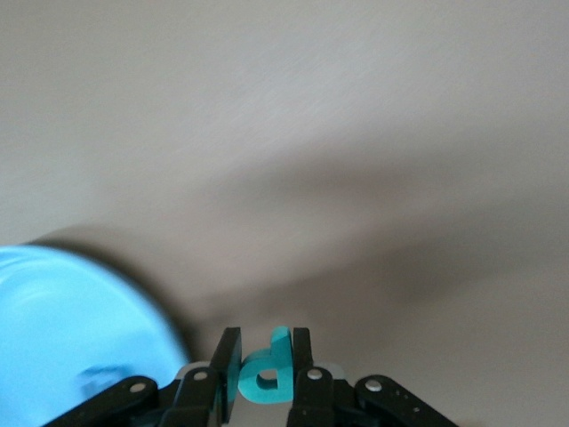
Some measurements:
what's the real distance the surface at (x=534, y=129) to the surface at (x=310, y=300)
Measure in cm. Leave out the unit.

15.7

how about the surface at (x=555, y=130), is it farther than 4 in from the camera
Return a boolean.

True

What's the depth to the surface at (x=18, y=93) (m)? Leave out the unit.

0.207

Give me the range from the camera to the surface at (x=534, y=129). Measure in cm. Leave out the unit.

18.2

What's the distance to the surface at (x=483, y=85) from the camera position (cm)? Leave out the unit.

18.0

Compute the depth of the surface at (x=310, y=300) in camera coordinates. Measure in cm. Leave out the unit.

21.7

